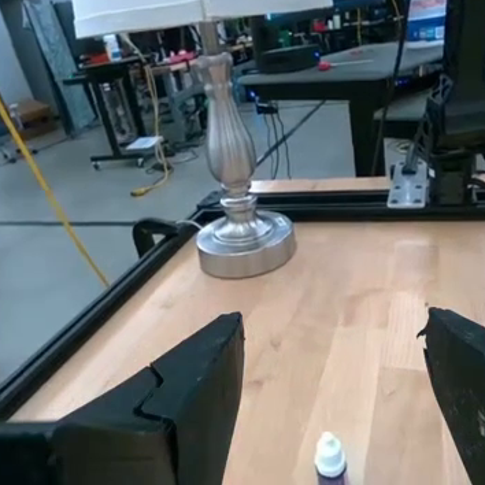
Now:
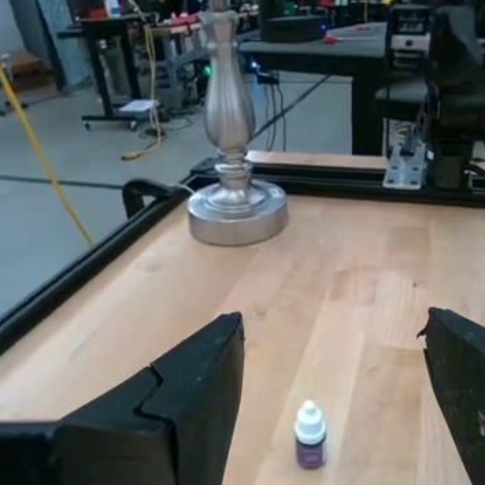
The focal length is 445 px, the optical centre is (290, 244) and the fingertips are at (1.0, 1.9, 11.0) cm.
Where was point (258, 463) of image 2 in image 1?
out of view
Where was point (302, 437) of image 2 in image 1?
[323, 469]
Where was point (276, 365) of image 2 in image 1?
[293, 397]
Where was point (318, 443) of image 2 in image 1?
[339, 475]
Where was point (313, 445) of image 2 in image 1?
[334, 478]
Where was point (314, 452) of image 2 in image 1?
[336, 484]
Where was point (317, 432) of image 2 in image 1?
[337, 463]
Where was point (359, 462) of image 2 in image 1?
out of view
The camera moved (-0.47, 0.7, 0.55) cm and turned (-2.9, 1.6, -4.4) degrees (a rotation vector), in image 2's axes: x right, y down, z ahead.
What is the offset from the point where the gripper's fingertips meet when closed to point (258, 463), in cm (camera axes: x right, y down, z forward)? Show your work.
In image 1: out of view, so can't triangulate
Depth ≈ 28.5 cm
Right of the camera ≈ -2.0 cm
Down from the camera ≈ 14.2 cm
From the fingertips = (right, down, depth) - fingertips = (-2.0, 14.2, 28.5) - (1.0, 1.9, 11.0) = (-3.0, 12.3, 17.5) cm
Between the fingers? no
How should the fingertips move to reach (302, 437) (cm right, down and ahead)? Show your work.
In image 1: (323, 469)
Lens distortion: small
Corrected for the turn = (323, 469) rotated by (2.9, -1.6, 4.4) degrees = (294, 443)
Shift in x = 294 - 302 = -8 px, too small to triangulate
Depth ≈ 26.5 cm
Right of the camera = (x - centre x) * depth / focal length = (302 - 290) * 26.5 / 445 = 0.7 cm
Down from the camera = (y - centre y) * depth / focal length = (437 - 244) * 26.5 / 445 = 11.5 cm
From the fingertips = (right, down, depth) - fingertips = (0.7, 11.5, 26.5) - (1.0, 1.9, 11.0) = (-0.3, 9.6, 15.5) cm
Between the fingers? no
